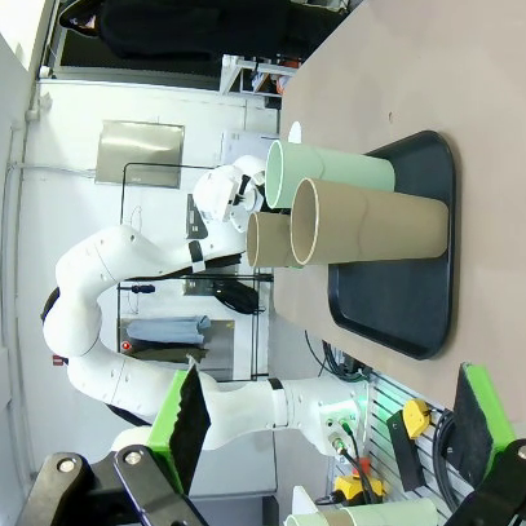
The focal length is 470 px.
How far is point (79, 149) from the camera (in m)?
3.82
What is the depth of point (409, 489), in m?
0.77
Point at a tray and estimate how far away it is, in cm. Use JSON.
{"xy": [393, 303], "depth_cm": 60.6}
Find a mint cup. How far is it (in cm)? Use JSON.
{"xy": [294, 163], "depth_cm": 54.6}
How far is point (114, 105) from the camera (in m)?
3.91
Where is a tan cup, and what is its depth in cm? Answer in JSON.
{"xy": [345, 222], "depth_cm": 43.4}
